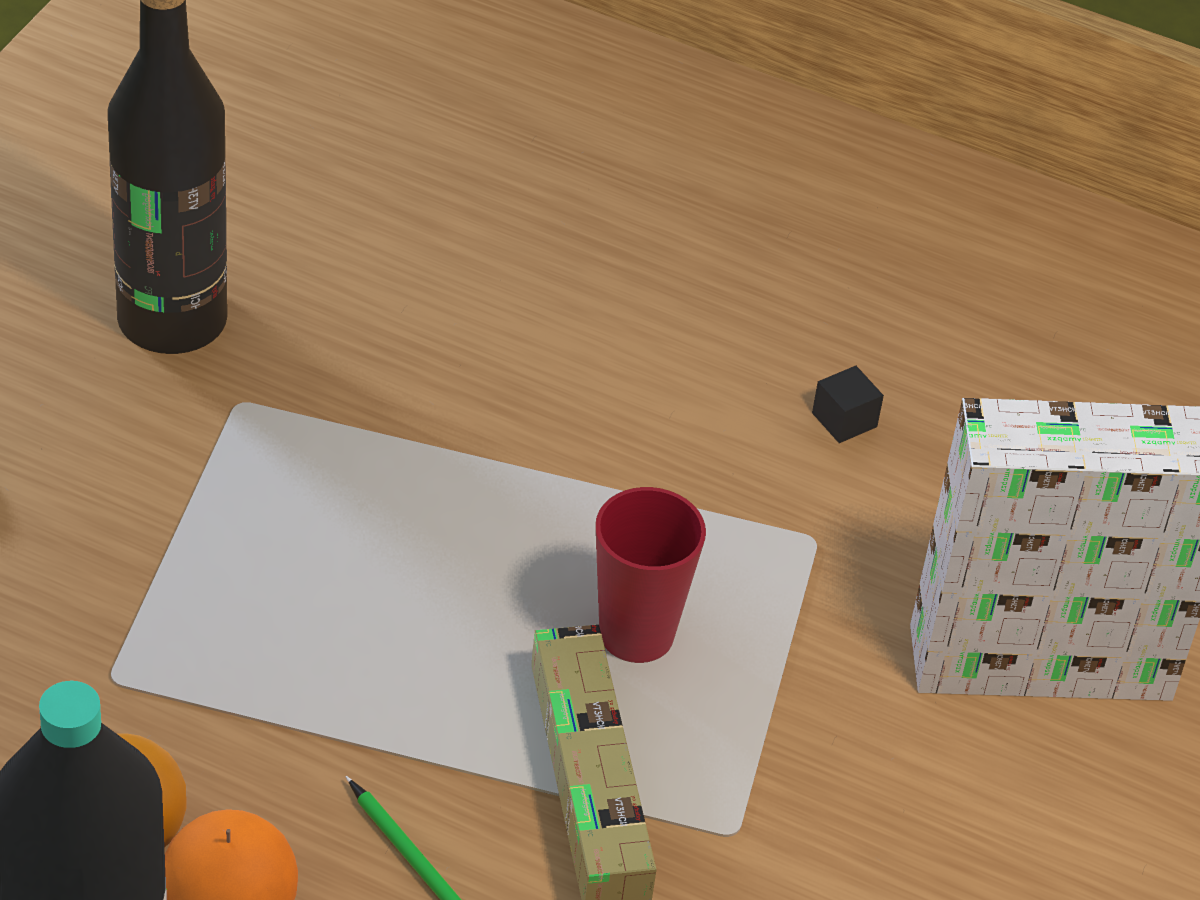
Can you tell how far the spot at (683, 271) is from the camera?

Roughly 2.29 m.

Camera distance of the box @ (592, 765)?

Roughly 1.93 m.

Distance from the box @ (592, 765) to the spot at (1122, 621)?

Roughly 0.35 m.

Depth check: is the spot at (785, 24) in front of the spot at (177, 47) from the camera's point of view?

No.

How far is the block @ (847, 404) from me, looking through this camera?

Roughly 2.17 m.

